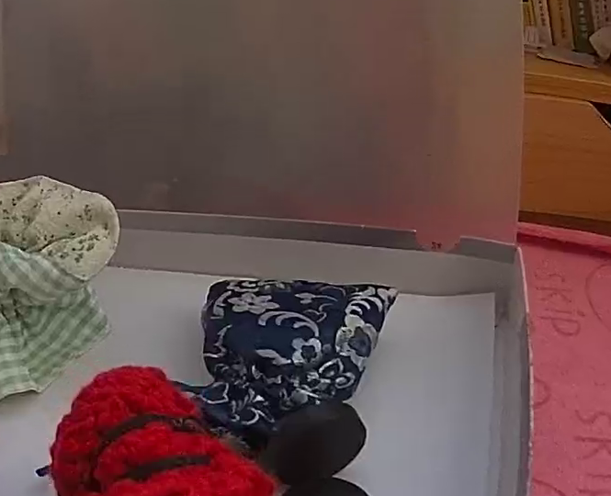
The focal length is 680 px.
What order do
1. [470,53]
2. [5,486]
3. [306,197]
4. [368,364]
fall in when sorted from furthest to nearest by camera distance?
1. [306,197]
2. [470,53]
3. [368,364]
4. [5,486]

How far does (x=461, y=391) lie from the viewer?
258mm

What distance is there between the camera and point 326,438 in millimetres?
207

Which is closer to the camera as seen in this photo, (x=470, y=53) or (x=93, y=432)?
(x=93, y=432)

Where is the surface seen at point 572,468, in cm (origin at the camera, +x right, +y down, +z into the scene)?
(10.2, 7.6, 23.1)

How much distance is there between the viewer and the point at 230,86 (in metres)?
0.36

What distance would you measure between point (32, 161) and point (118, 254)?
9.0cm

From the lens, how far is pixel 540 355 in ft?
0.94

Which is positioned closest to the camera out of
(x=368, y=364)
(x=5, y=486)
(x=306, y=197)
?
(x=5, y=486)

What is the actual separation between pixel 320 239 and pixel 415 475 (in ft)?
0.42

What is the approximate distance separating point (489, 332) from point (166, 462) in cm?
20.1

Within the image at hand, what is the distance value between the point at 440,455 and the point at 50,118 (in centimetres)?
28.4

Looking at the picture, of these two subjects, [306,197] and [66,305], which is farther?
[306,197]

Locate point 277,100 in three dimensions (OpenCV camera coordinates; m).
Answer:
(-0.013, -0.079, 0.361)

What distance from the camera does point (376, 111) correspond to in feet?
1.15

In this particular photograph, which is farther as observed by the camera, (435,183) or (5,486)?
(435,183)

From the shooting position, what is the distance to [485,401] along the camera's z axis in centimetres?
25.3

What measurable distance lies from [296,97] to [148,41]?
8.9cm

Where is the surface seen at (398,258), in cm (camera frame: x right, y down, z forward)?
(4.2, 0.4, 31.1)

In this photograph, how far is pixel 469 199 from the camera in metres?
0.34

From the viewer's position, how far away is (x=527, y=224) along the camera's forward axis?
37.2 centimetres

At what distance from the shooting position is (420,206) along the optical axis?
1.149 feet

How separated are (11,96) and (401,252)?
240mm
